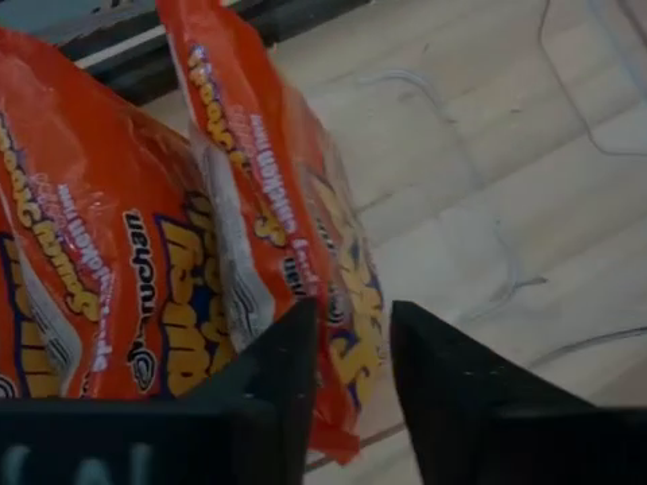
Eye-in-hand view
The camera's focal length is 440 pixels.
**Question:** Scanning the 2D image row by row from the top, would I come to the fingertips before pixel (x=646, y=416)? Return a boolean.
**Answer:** True

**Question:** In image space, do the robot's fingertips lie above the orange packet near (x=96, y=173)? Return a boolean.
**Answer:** False

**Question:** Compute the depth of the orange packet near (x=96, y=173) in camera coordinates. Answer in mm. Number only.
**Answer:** 114

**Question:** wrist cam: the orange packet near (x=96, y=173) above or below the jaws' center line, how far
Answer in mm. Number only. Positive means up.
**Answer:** 35

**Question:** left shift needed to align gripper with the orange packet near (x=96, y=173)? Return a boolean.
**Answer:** True

